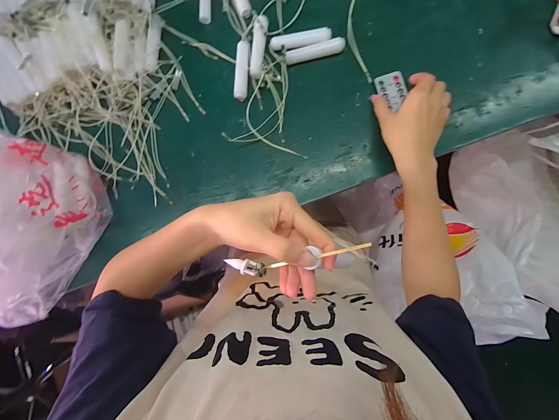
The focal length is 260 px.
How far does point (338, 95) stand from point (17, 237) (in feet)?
1.52

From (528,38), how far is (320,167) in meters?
0.37

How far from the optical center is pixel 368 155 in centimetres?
38.4

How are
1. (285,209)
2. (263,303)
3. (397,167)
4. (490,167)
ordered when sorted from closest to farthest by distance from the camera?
(285,209), (397,167), (263,303), (490,167)

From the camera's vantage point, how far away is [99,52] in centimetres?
40.0

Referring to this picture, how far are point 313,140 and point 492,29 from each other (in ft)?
1.02

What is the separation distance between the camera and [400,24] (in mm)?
399

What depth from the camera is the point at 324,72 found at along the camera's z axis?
402mm

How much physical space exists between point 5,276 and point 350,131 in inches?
18.70

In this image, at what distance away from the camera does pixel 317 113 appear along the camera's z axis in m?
0.40

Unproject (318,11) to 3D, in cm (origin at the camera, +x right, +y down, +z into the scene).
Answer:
(6.2, -30.8, 40.5)

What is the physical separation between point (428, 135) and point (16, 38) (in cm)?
60.3

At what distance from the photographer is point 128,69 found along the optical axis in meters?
0.41

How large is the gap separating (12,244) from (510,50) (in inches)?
28.49

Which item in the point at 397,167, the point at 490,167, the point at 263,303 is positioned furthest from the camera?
the point at 490,167

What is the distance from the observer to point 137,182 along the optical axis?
0.41m

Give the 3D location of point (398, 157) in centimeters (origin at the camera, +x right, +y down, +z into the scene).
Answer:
(15.2, -6.7, 33.2)

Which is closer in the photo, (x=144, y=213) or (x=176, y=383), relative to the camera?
(x=176, y=383)

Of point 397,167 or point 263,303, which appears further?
point 263,303

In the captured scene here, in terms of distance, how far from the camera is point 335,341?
28.6 cm

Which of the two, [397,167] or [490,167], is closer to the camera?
[397,167]

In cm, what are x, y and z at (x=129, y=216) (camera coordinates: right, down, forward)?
(-24.0, 1.1, 41.8)

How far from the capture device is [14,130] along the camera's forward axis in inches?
17.22
